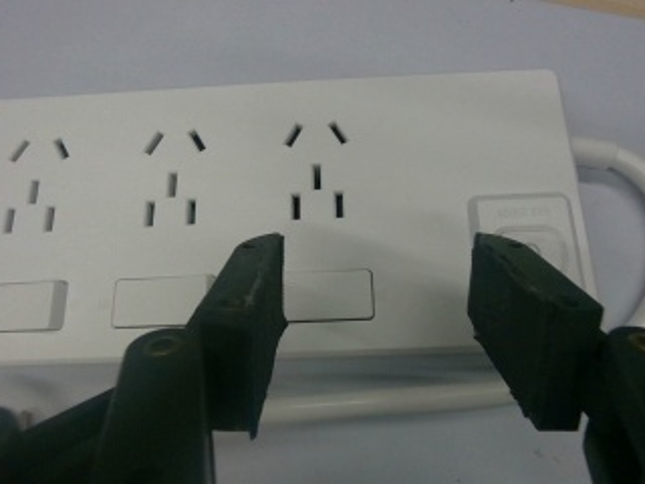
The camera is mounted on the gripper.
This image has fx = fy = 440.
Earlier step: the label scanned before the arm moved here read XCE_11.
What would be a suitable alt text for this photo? Dark gripper fingers in front of a white power strip on a pale surface.
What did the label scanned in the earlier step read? The label read XCE_11.
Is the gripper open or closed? The gripper is open.
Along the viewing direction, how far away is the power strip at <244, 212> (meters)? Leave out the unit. 0.130
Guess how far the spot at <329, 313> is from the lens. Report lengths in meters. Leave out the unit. 0.120
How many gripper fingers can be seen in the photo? Two gripper fingers can be seen.
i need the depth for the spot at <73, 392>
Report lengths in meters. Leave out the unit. 0.146
